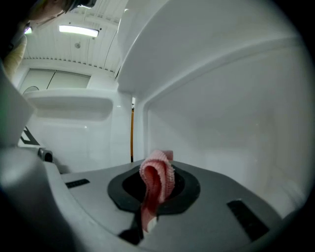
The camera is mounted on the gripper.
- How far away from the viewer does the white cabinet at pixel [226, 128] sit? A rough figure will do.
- I'd estimate 0.14 m.
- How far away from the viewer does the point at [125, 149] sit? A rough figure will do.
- I'd estimate 0.11 m.
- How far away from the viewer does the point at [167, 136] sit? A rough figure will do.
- I'd estimate 0.13 m.
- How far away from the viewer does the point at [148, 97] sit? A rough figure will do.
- I'd estimate 0.10 m.
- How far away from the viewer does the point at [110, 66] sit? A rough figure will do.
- I'd estimate 2.15 m.
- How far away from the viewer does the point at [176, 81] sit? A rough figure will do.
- I'd estimate 0.07 m.
